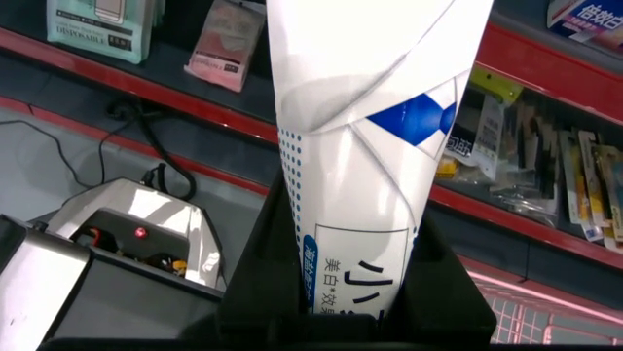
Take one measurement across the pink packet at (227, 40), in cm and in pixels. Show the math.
True span ~ 11.5 cm
Edges: (202, 31), (253, 50)
Apparent span = sqrt((253 - 202)**2 + (50 - 31)**2) = 54 px
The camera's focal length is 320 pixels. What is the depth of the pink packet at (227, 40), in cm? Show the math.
Distance from the camera = focal length * true span / apparent span = 320 * 11.5 / 54 = 68.1 cm
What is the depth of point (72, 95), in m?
1.045
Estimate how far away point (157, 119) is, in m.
1.092
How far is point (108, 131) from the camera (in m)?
1.034
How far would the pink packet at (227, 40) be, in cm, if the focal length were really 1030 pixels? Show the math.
Distance from the camera = focal length * true span / apparent span = 1030 * 11.5 / 54 = 219.4 cm
